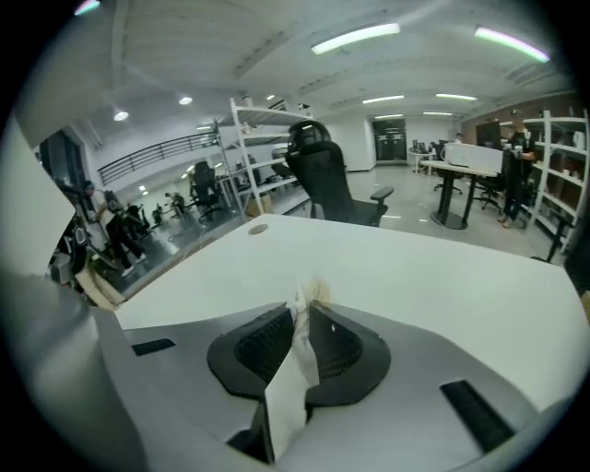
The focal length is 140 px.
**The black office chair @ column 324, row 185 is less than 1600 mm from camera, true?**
Yes

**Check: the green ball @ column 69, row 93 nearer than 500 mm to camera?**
This image doesn't seem to have a green ball in it.

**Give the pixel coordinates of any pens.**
The camera can't see the pens from here.

